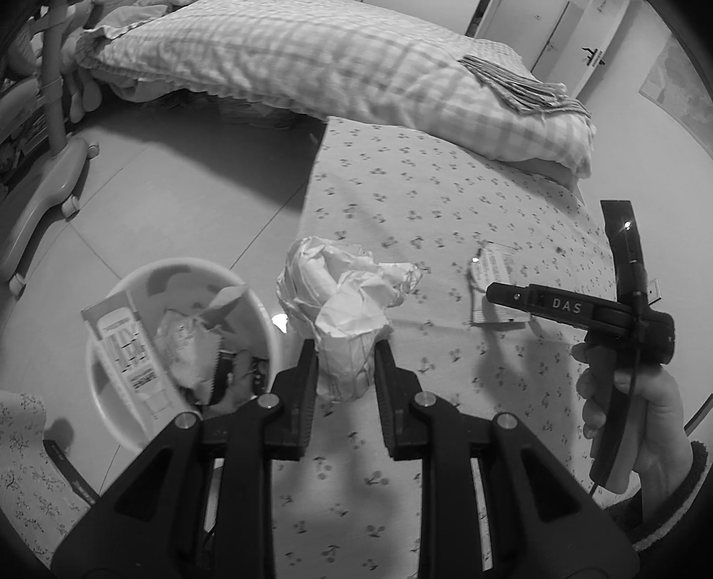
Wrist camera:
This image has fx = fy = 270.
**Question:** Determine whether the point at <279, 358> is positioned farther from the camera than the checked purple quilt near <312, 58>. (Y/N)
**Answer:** N

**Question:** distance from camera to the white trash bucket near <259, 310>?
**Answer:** 21.7 cm

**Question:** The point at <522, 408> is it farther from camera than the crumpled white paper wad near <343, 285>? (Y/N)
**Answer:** Y

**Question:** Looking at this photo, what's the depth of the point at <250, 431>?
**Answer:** 6.0 cm

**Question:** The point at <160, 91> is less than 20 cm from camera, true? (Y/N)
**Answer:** N

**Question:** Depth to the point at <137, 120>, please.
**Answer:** 72.8 cm

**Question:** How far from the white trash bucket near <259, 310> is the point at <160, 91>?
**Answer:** 89.1 cm

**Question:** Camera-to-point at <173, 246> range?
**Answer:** 54.1 cm

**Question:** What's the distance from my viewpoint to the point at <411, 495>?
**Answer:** 15.4 cm

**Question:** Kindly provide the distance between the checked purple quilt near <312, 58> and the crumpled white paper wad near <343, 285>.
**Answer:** 49.5 cm

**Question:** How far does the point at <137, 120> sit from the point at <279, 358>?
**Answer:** 119.5 cm

